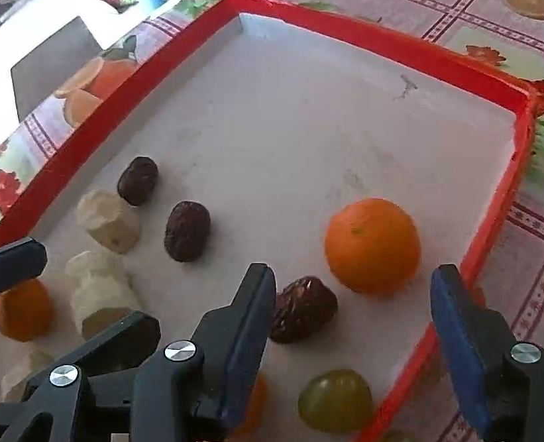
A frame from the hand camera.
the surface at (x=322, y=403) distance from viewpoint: 12.7 centimetres.
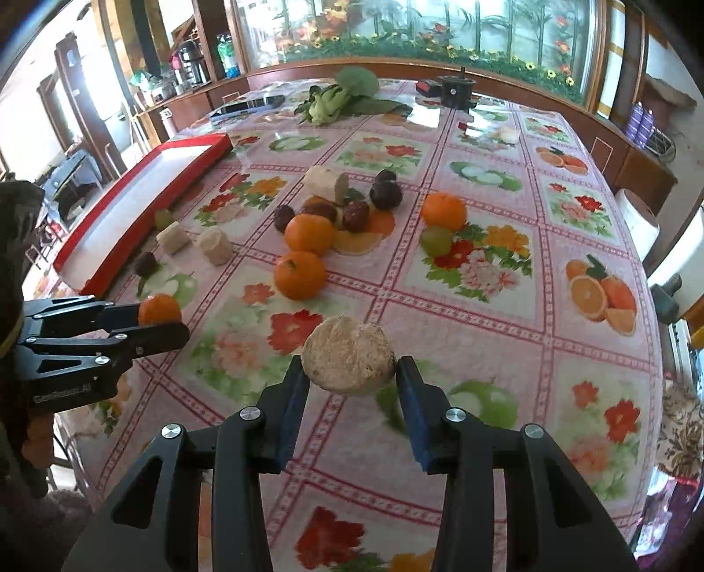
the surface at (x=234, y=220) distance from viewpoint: 23.9 centimetres.
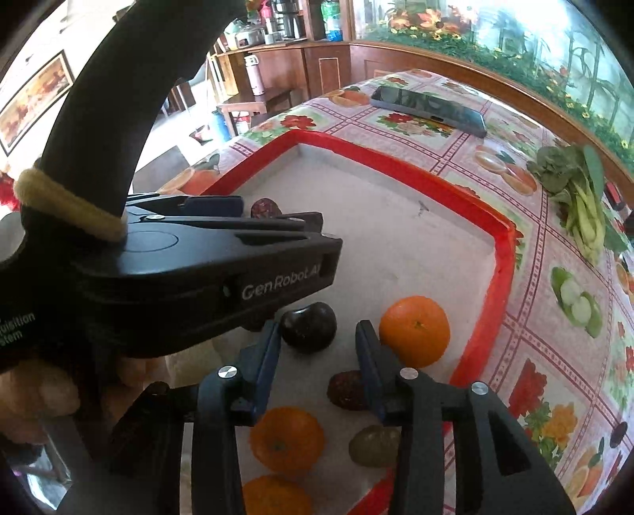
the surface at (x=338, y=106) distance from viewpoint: 27.1 centimetres.
